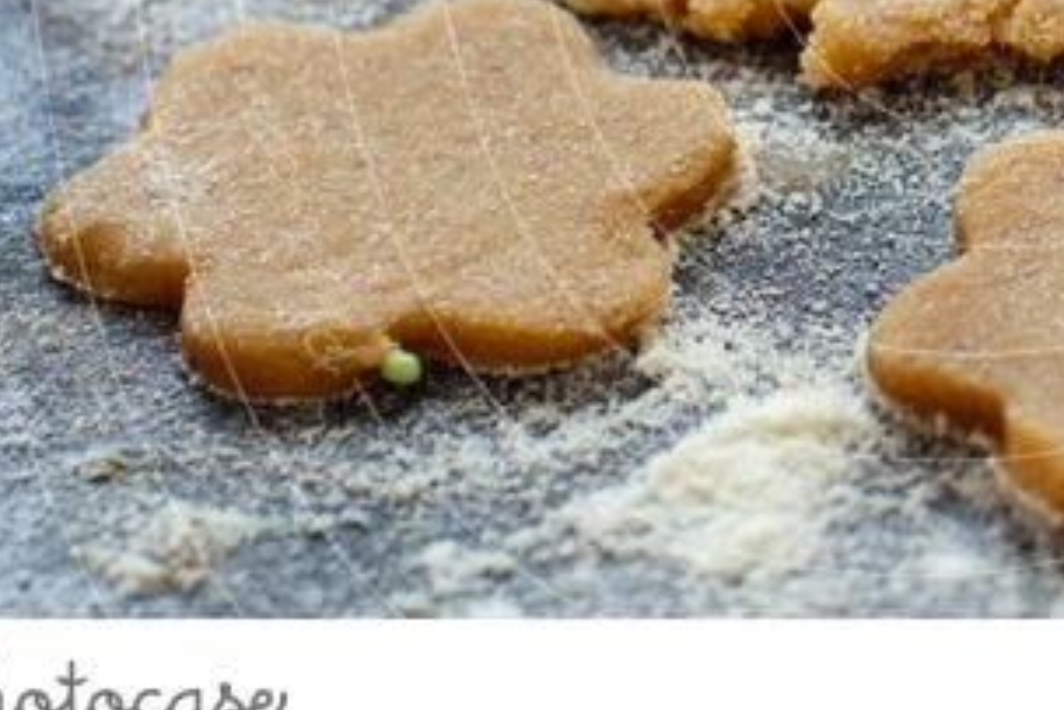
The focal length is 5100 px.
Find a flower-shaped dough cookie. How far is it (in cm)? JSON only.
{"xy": [393, 197], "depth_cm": 43.5}
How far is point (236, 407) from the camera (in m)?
0.42
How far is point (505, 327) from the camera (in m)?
0.42
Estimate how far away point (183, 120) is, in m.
0.44
